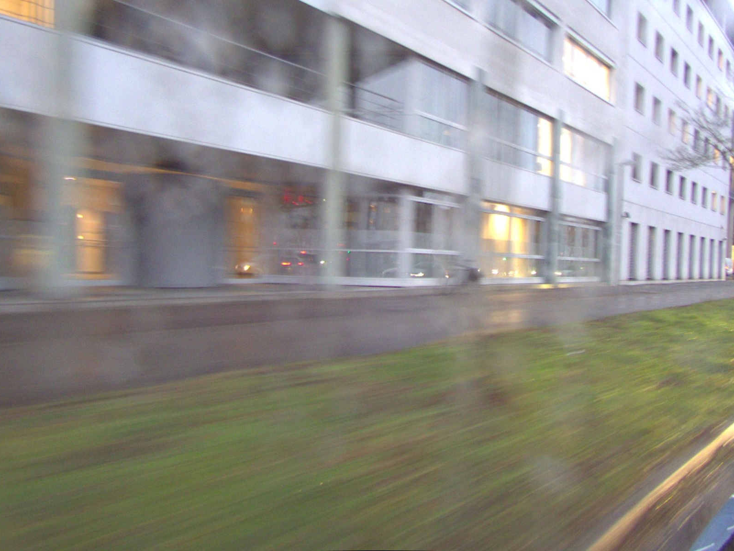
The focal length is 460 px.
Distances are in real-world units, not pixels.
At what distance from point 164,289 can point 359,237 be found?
5276mm

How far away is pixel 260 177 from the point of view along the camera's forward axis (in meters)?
12.4

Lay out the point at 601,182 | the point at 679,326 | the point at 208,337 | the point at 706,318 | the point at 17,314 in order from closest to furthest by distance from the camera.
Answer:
1. the point at 208,337
2. the point at 17,314
3. the point at 679,326
4. the point at 706,318
5. the point at 601,182

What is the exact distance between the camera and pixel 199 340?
5.29 meters

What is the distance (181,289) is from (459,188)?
842cm

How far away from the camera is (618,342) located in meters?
6.67

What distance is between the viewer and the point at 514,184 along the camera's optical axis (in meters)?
16.0

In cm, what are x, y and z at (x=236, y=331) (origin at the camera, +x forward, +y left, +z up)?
(592, 167, -69)

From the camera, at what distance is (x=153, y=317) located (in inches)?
276

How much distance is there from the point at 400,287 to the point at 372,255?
4.24 ft

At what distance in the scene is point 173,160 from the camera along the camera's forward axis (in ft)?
34.4

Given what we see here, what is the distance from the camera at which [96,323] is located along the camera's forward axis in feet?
20.8

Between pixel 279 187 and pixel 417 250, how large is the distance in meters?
5.46

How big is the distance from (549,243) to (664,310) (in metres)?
8.08

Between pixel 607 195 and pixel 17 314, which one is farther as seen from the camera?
pixel 607 195

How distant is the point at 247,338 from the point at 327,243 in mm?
5647

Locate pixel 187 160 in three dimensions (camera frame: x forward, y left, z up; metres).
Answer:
(10.43, 4.07, 2.52)

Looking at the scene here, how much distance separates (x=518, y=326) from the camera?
270 inches

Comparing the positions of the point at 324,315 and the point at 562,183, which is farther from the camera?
the point at 562,183

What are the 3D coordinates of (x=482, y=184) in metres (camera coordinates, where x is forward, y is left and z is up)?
(14.63, -3.77, 2.83)

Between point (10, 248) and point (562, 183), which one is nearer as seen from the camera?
point (10, 248)

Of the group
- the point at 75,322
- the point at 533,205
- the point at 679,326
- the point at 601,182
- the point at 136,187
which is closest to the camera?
the point at 75,322

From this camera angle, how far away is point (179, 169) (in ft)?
37.5
